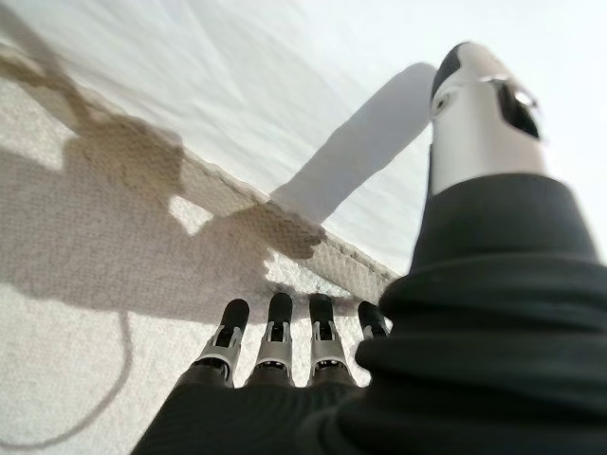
Prompt: Distance of the hem at pixel (313, 238) relative to pixel (124, 412)?
Response: 13.6 cm

Prompt: Estimate depth: the hem at pixel (313, 238).
Response: 13.7 cm

Prompt: For pixel (28, 252) and pixel (124, 412), which is farther from the camera?
Response: Pixel (124, 412)

Prompt: From this vantage point, how far off is pixel (173, 197)?
Response: 12.6 cm

Prompt: Calculate the distance from pixel (83, 383) to pixel (524, 392).
Response: 18.5 cm

